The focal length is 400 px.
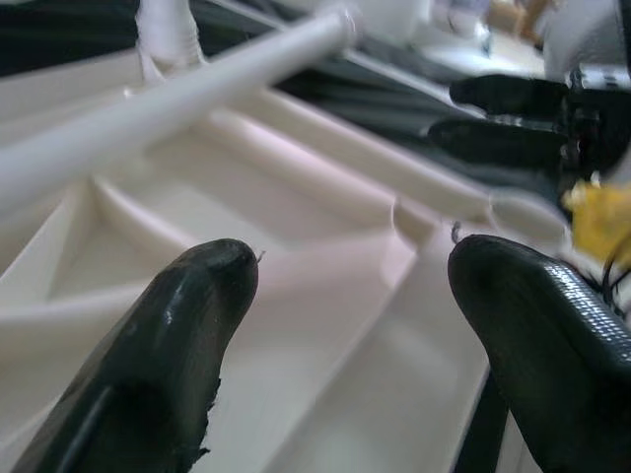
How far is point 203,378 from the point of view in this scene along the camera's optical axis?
70 mm

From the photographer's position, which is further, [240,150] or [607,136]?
[240,150]

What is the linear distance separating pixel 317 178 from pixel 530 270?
20.7cm

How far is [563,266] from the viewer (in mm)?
72

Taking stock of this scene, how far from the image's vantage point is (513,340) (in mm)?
74

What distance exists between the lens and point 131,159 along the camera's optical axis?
26.1 cm

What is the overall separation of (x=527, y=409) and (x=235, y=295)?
6.0 centimetres

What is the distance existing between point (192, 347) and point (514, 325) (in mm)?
57

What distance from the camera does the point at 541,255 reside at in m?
0.076

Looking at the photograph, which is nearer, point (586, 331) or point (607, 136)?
point (586, 331)

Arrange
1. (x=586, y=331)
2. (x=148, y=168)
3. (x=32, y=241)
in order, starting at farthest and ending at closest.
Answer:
(x=148, y=168) > (x=32, y=241) > (x=586, y=331)

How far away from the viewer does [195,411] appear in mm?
67

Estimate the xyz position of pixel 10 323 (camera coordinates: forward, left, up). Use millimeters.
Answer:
(155, 121, -34)

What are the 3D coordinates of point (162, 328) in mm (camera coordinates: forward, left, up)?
(61, 24, -14)

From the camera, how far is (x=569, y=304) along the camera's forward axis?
6.3 centimetres

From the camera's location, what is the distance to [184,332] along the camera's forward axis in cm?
6.2

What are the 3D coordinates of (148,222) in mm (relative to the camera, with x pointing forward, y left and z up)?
(215, 93, 8)

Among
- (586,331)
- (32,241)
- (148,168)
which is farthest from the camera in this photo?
(148,168)

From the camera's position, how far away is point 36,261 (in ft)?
0.598

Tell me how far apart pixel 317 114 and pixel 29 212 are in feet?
0.656

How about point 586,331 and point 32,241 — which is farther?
point 32,241

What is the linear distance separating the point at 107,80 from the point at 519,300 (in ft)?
0.979

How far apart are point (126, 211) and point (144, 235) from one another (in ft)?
0.061
